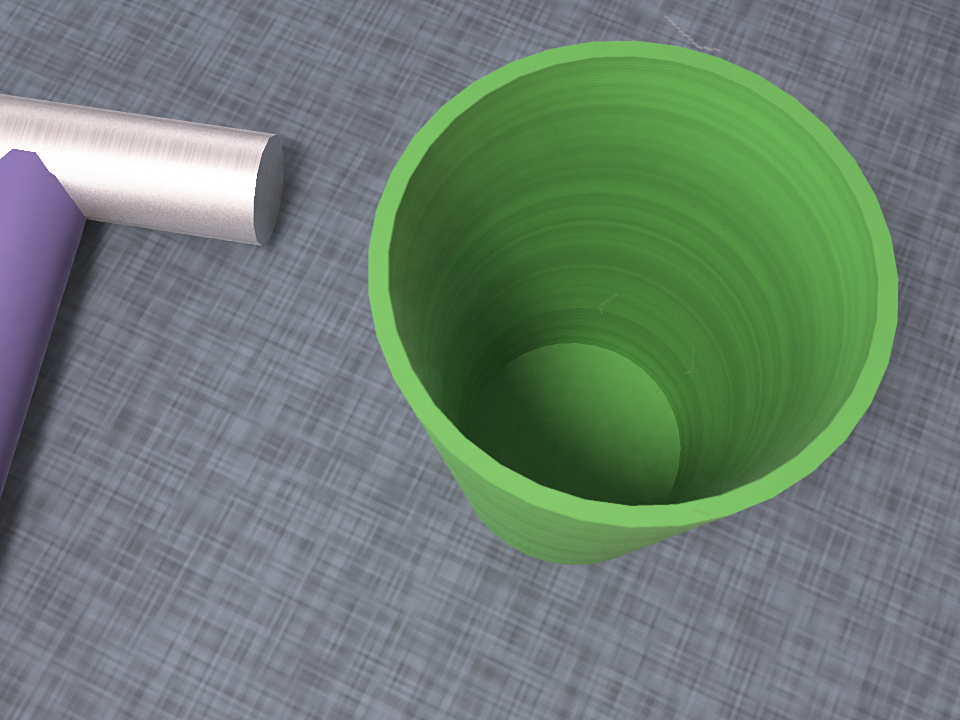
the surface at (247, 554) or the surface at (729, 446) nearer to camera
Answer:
surface at (729, 446)
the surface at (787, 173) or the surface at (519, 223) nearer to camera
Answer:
surface at (787, 173)
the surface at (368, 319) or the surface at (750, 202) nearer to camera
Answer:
surface at (750, 202)
